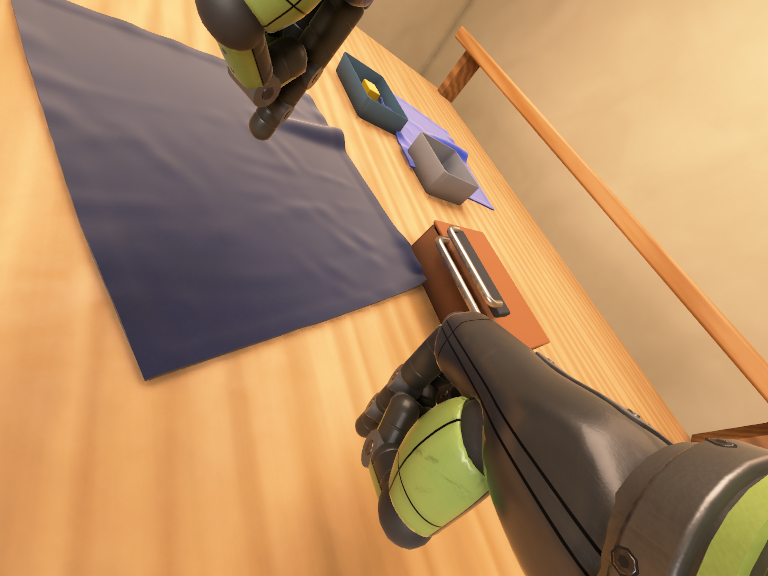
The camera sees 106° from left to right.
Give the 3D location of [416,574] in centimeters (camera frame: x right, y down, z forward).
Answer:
(2.4, 21.0, 21.2)

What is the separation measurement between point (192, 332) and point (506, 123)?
2.220 meters

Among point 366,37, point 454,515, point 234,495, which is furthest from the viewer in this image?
point 366,37

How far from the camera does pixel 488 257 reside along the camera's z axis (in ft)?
1.432

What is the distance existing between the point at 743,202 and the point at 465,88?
66.83 inches

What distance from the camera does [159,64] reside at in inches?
13.15

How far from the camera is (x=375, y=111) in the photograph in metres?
0.608

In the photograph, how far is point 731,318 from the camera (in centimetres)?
118.4

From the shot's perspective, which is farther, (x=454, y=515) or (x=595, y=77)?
(x=595, y=77)

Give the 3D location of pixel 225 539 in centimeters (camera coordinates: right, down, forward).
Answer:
(-9.0, 14.3, 16.4)

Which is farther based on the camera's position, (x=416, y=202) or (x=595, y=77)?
(x=595, y=77)

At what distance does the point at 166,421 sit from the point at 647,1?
92.27 inches

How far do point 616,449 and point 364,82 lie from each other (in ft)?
2.716

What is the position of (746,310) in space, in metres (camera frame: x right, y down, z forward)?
(1.451, 0.090, 1.155)

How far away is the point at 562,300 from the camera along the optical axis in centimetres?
76.4

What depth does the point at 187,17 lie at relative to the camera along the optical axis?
0.428 m

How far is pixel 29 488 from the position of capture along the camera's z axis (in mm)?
135

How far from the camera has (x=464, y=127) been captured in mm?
1253

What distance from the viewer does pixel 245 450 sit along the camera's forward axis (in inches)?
7.52

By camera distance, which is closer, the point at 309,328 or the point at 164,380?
the point at 164,380

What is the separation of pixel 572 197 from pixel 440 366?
74.06 inches

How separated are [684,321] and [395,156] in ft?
5.028

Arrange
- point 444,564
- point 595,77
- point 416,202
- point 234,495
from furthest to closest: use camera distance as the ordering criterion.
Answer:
point 595,77 > point 416,202 > point 444,564 > point 234,495
